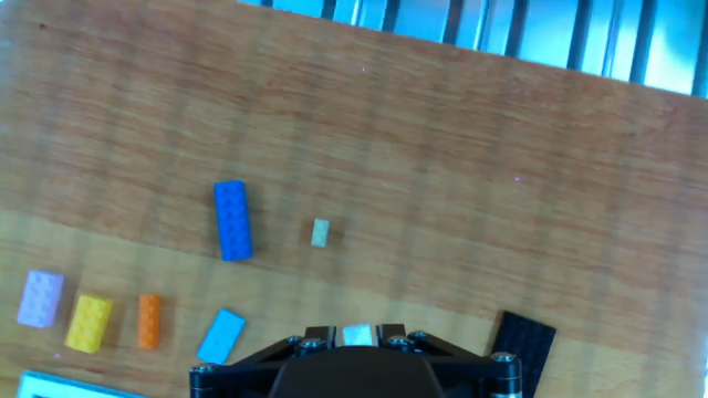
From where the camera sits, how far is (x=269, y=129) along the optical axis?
1.042 feet

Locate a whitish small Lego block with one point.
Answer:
(356, 334)

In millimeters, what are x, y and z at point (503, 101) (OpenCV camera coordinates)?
(92, -66, 316)

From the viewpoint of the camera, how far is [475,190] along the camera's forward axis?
0.313m

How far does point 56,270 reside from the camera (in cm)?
31.4

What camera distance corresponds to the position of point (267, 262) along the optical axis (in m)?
0.312

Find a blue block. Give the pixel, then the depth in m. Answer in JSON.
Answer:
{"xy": [231, 219], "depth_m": 0.305}

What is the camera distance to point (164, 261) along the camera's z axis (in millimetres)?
314

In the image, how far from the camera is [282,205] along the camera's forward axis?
12.38 inches

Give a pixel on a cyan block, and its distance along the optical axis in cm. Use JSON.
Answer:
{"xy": [222, 334], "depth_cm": 30.5}

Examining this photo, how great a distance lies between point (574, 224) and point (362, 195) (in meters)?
0.133

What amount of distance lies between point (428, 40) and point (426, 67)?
1.8 centimetres

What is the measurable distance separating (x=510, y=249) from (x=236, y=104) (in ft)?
0.641

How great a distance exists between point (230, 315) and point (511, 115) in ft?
0.703

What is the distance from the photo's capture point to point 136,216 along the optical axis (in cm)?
31.6

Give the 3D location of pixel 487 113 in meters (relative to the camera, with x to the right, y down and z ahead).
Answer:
(0.081, -0.059, 0.315)

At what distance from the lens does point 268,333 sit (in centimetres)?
31.0
